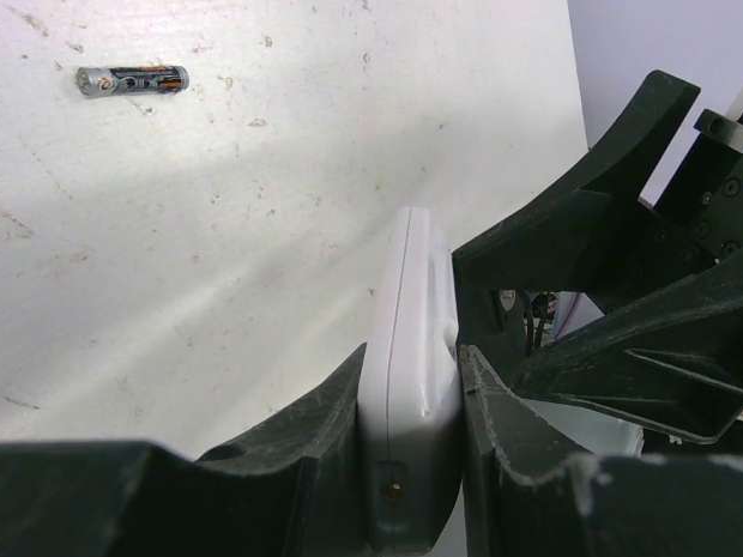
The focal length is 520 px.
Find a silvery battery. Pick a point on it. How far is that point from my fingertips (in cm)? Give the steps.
Where the fingertips would meet: pixel (422, 353), depth ≈ 14.9 cm
Silvery battery: pixel (102, 83), depth ≈ 19.8 cm
Forward = object depth − fingertip depth = 19.8 − 14.9 = 4.9 cm
Right of the fingertips ≈ -12.6 cm
Down from the fingertips ≈ -9.8 cm
Total distance = √(forward² + right² + down²) = √(4.9² + (-12.6)² + (-9.8)²) = 16.7 cm
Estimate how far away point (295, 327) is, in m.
0.292
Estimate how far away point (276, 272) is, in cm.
27.9
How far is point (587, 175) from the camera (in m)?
0.207
